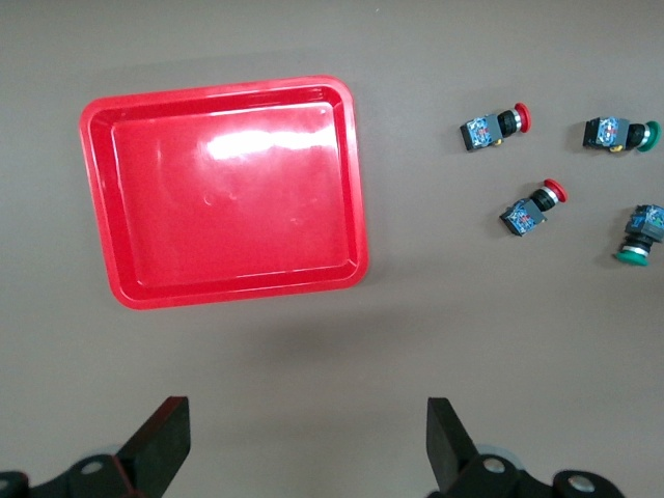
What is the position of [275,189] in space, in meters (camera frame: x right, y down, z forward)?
(-0.078, -0.084, 0.524)

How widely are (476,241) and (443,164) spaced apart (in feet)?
0.371

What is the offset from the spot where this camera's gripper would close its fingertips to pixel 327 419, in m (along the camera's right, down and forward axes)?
(-0.001, 0.176, 0.411)

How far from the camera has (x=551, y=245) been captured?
54.9 cm

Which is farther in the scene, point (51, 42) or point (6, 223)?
point (6, 223)

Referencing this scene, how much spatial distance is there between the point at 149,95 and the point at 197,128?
0.064m

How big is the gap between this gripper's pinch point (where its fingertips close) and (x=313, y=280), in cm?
35.6

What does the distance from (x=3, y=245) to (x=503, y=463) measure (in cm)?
64.0

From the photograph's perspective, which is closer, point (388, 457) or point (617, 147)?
point (617, 147)

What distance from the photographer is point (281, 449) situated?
0.580m

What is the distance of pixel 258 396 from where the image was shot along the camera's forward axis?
56.7 centimetres

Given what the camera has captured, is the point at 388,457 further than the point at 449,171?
Yes

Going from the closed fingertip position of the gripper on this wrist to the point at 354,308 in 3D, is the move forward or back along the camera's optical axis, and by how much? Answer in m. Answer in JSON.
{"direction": "forward", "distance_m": 0.388}

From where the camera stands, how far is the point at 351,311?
0.553 meters

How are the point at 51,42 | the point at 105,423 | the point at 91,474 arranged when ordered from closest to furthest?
the point at 91,474
the point at 51,42
the point at 105,423

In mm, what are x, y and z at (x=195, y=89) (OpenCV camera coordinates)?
(-166, -195, 475)

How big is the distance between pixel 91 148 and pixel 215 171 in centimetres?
14.5

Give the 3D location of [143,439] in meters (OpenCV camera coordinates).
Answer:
(-0.057, 0.055, 0.118)

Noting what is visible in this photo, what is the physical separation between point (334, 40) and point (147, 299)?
40.3 cm

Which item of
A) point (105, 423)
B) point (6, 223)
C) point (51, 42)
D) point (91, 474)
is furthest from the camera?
point (105, 423)

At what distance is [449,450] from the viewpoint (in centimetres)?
11.9

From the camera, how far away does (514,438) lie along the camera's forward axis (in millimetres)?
590

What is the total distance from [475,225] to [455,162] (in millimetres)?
89

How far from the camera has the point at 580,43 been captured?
50.9 centimetres

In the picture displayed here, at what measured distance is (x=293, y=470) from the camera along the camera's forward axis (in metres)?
0.586

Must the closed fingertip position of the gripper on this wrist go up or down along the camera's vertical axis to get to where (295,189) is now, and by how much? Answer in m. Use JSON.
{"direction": "up", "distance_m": 0.146}

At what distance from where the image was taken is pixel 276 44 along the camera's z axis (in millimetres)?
497
